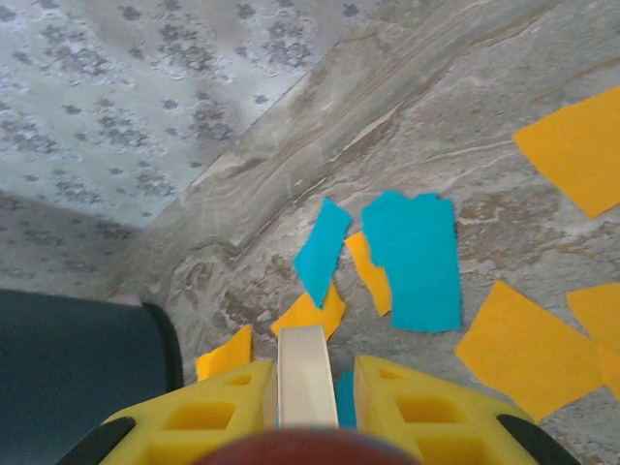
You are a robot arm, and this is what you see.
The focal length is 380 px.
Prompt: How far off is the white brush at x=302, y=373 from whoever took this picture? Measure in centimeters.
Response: 9.9 centimeters

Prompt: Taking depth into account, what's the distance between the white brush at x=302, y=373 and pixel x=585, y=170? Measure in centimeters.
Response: 16.8 centimeters

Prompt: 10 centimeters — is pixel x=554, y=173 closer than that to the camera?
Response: no

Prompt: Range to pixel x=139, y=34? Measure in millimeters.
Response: 302 millimeters

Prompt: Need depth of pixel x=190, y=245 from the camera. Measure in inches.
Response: 16.6 inches

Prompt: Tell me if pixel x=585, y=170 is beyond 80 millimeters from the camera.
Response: yes

